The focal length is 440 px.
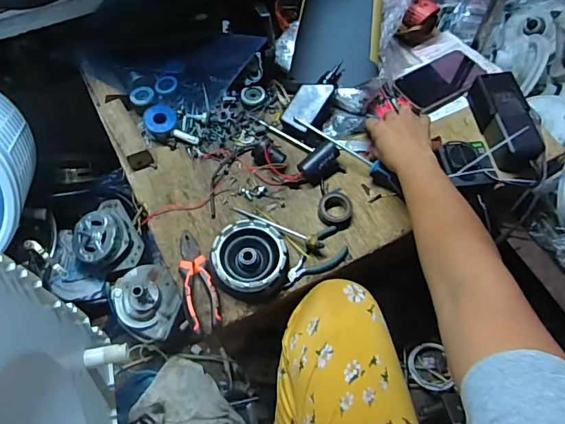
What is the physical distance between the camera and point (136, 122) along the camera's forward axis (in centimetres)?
75.2

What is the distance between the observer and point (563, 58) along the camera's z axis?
0.916m

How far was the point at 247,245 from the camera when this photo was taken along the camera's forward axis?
61.6cm

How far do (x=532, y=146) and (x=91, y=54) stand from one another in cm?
74.7

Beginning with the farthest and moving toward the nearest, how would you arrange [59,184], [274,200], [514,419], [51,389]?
[59,184]
[274,200]
[51,389]
[514,419]

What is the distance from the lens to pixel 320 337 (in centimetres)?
57.9

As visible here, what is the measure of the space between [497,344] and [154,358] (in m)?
0.687

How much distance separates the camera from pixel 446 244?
443mm

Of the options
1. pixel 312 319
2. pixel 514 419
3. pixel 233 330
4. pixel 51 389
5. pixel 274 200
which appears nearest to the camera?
pixel 514 419

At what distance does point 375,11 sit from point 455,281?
18.46 inches

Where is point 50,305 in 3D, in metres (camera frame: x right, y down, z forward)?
(-0.259, 0.105, 0.480)

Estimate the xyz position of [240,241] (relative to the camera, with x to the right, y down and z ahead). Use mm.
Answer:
(-59, 41, 617)

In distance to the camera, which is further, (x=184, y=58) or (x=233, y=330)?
(x=233, y=330)

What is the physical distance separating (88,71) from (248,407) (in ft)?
2.222

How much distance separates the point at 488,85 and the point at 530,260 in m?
0.288

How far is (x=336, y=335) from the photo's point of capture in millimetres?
574

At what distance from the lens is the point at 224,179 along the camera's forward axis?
0.700 metres

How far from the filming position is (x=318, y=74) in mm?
734

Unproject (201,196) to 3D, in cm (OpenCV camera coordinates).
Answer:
(-12.6, -2.4, 68.5)

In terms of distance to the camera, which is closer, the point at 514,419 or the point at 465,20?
the point at 514,419

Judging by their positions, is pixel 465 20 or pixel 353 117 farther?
pixel 465 20

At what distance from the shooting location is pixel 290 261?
648mm

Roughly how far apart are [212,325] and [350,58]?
487 mm
